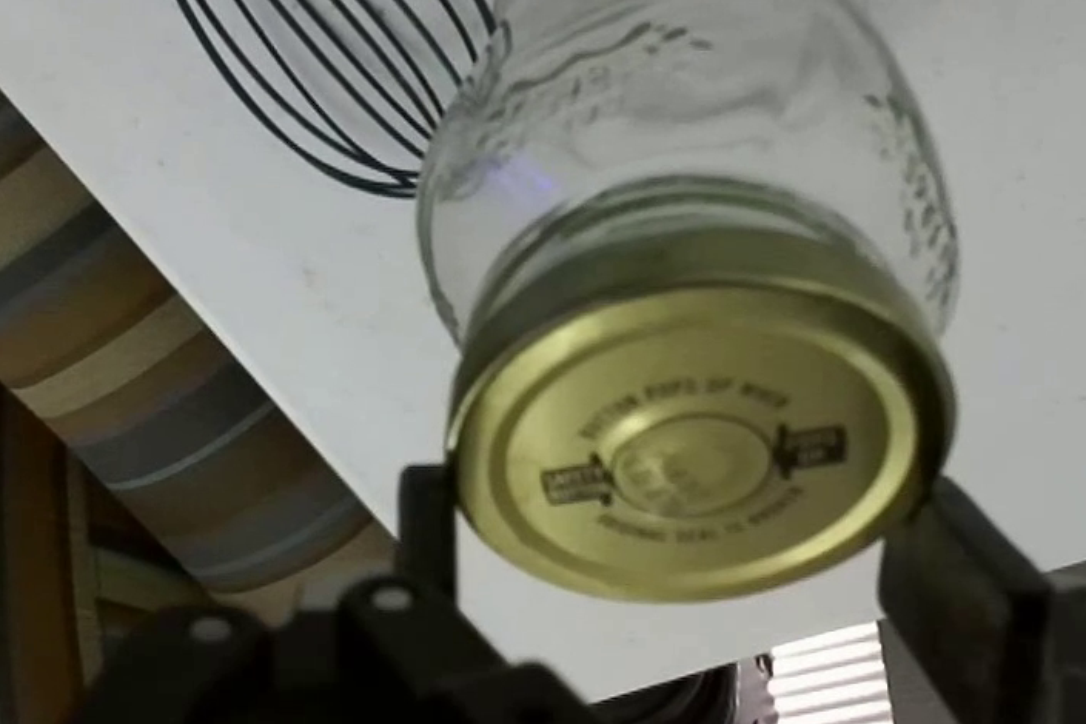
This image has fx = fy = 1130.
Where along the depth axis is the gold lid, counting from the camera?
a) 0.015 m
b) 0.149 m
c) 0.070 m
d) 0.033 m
b
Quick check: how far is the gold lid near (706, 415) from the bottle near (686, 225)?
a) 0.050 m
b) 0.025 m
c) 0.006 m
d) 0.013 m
b
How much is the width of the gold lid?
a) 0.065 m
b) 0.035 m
a
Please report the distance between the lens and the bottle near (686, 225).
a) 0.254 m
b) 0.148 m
b
